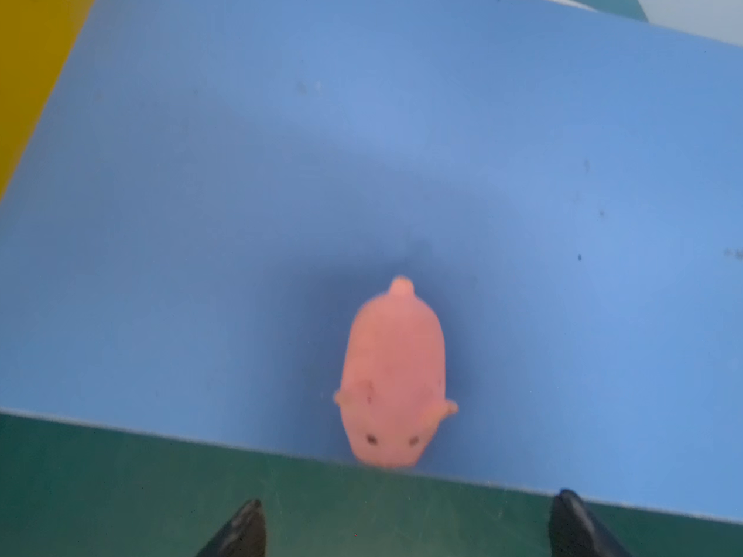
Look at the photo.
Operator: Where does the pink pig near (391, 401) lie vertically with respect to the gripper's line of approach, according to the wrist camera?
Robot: up by 1.6 centimetres
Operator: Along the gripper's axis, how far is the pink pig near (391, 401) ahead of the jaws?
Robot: 1.8 centimetres
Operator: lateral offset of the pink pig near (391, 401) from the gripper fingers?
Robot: left by 0.2 centimetres
